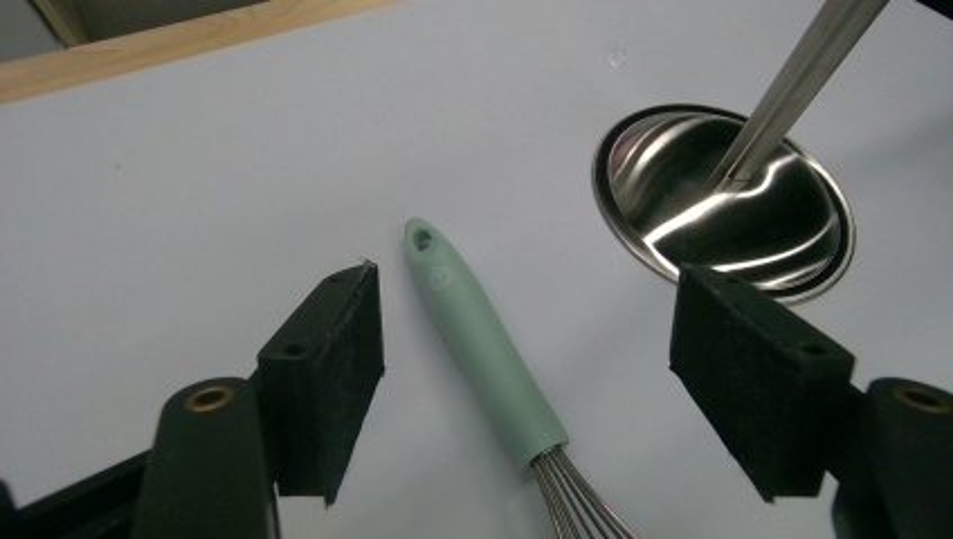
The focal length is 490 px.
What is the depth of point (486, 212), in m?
0.259
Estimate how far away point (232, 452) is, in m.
0.057
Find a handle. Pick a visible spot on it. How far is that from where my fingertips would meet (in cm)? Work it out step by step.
Where the fingertips would meet: at (518, 302), depth ≈ 11.4 cm
Handle: at (531, 432), depth ≈ 17.3 cm
Forward = object depth − fingertip depth = 17.3 − 11.4 = 5.9 cm
Right of the fingertips ≈ 1.0 cm
Down from the fingertips ≈ 5.0 cm
Distance = √(forward² + right² + down²) = √(5.9² + 1.0² + 5.0²) = 7.8 cm
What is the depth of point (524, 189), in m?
0.269
